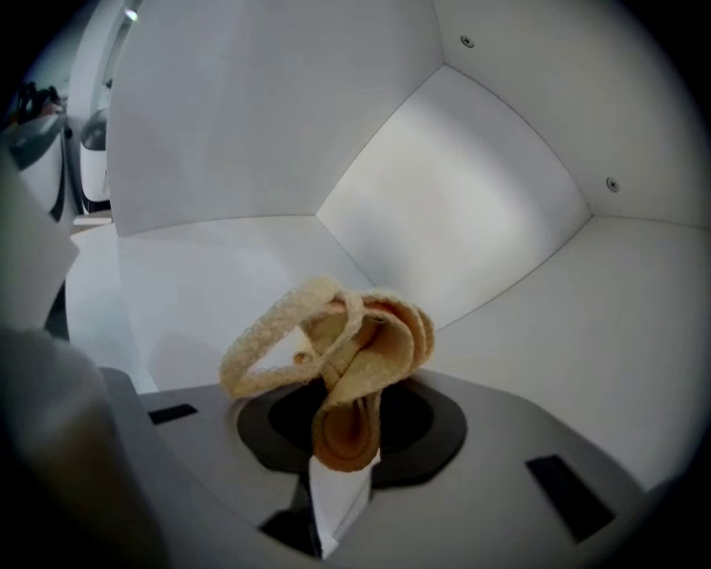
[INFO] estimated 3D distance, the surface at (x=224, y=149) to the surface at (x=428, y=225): 8 in
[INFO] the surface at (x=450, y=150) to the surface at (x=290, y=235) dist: 8 in
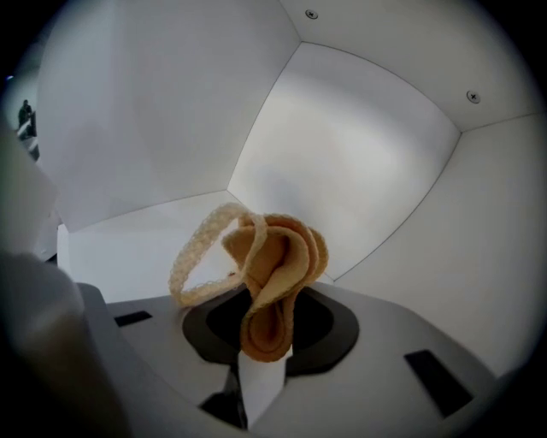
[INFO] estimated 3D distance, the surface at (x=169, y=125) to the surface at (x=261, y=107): 5 in
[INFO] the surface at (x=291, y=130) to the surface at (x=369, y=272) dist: 8 in
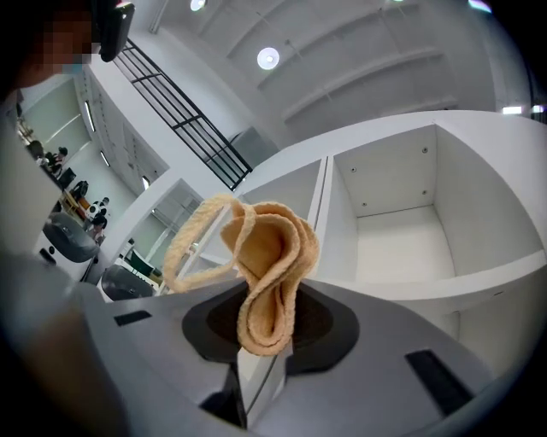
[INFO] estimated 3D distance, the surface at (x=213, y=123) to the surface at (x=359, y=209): 120 in
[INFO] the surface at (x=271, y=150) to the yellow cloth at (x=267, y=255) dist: 123 in
